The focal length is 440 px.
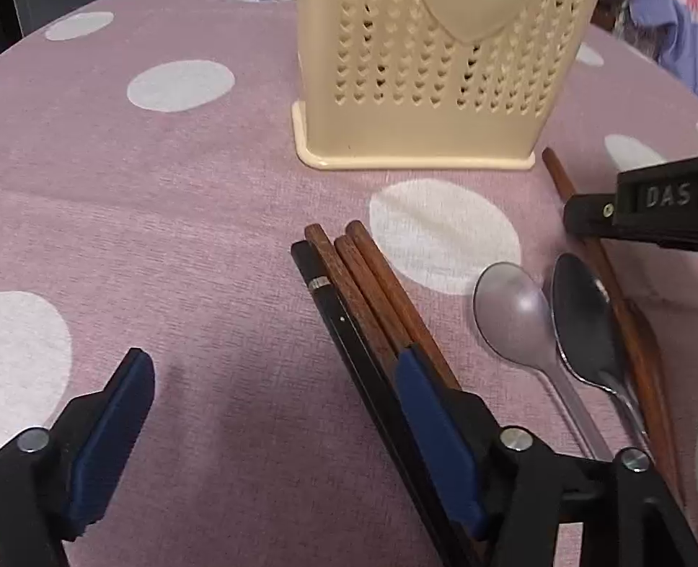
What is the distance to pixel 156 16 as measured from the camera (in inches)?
12.47

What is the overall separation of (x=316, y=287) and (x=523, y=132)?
0.453 feet

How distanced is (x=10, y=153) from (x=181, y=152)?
11.2 centimetres

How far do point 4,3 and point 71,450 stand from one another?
2.361 feet

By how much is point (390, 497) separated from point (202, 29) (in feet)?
1.13

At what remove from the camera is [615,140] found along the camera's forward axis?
0.872 ft

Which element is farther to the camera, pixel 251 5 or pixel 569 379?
pixel 251 5

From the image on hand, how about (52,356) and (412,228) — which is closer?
(52,356)

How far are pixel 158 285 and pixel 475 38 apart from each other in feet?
0.54

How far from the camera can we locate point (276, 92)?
0.24 m

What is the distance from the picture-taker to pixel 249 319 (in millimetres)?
155

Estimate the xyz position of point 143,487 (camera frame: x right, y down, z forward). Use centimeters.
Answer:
(-6.0, 6.5, 11.5)

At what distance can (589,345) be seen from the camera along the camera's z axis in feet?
0.51

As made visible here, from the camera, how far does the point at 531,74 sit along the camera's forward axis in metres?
0.18

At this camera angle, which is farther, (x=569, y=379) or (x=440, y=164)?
(x=440, y=164)

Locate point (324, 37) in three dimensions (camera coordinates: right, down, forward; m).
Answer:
(-0.007, -0.095, 0.153)

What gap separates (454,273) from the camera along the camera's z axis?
6.99 inches

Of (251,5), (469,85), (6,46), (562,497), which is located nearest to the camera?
(562,497)

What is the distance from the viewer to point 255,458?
4.99 inches

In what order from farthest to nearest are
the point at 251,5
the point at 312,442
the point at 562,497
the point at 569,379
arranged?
the point at 251,5
the point at 569,379
the point at 312,442
the point at 562,497

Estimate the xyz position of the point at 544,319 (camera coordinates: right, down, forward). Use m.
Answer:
(0.077, 0.015, 0.160)

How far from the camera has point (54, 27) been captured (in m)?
0.31

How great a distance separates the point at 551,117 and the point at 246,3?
11.18 inches
